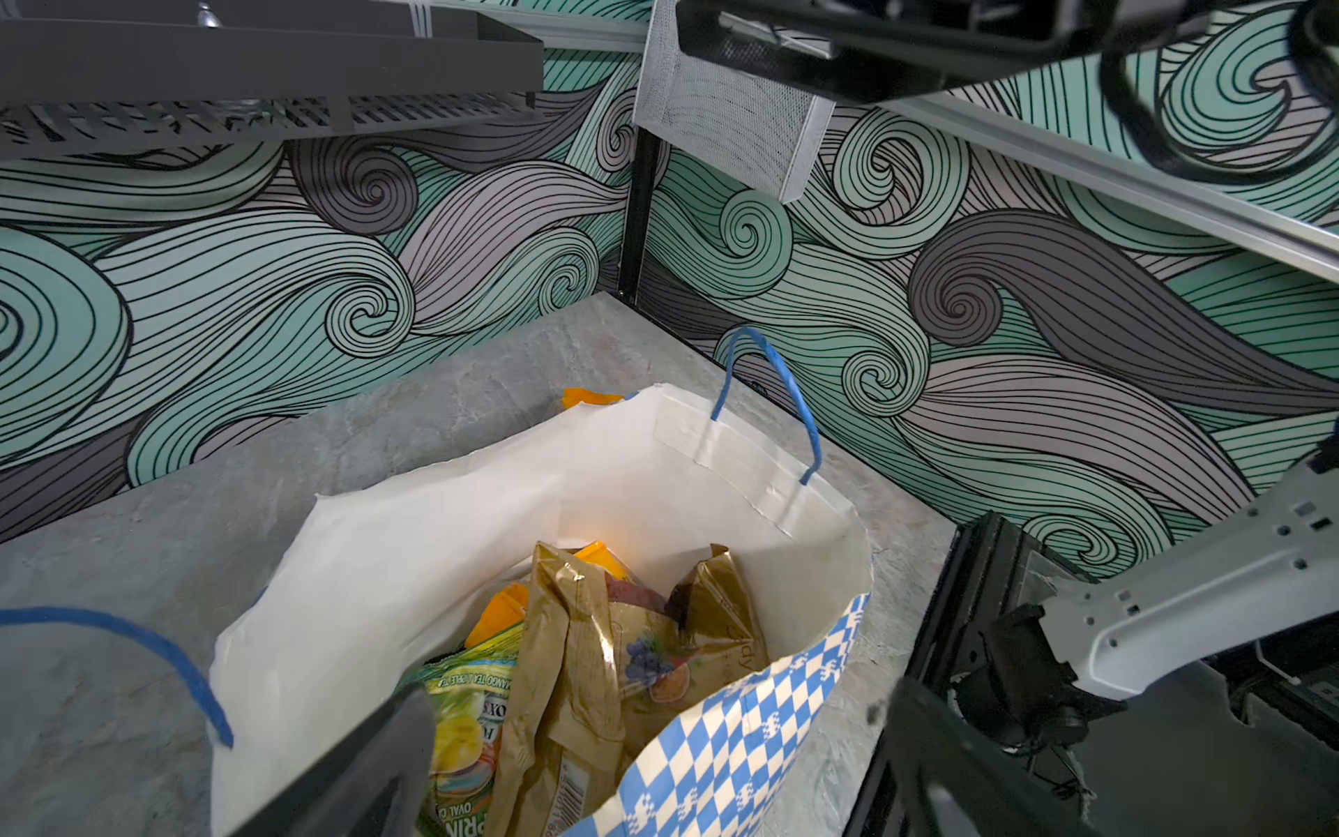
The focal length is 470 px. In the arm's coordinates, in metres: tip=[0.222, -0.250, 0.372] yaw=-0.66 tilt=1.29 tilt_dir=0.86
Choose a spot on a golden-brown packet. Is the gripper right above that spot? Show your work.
Golden-brown packet: at (580, 653)
Spot straight below the gripper: (605, 813)
Error right in the picture ≈ -0.012 m
Error up in the picture ≈ 0.091 m
Picture right, in the arm's axes = (cos(yaw), sin(yaw)) = (cos(-0.66), sin(-0.66)) = (0.790, -0.613)
Picture up, in the arm's axes = (-sin(yaw), cos(yaw)) = (0.613, 0.790)
Move = error right × picture right + error up × picture up = -0.012 × (0.790, -0.613) + 0.091 × (0.613, 0.790) = (0.046, 0.079) m
Target = tip + move = (0.222, -0.250) + (0.046, 0.079) = (0.268, -0.171) m
Length of the move = √(0.046² + 0.079²) = 0.091 m
Lined up (within 0.02 m)? 0.091 ≥ 0.02, so no
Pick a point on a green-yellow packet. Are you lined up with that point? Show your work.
Green-yellow packet: at (464, 717)
Spot straight below the gripper: (605, 813)
Error right in the picture ≈ -0.084 m
Error up in the picture ≈ 0.076 m
Picture right, in the arm's axes = (cos(yaw), sin(yaw)) = (cos(-0.66), sin(-0.66)) = (0.790, -0.613)
Picture up, in the arm's axes = (-sin(yaw), cos(yaw)) = (0.613, 0.790)
Move = error right × picture right + error up × picture up = -0.084 × (0.790, -0.613) + 0.076 × (0.613, 0.790) = (-0.020, 0.112) m
Target = tip + move = (0.222, -0.250) + (-0.020, 0.112) = (0.202, -0.138) m
Length of the move = √((-0.020)² + 0.112²) = 0.114 m
Lined up (within 0.02 m)? 0.114 ≥ 0.02, so no
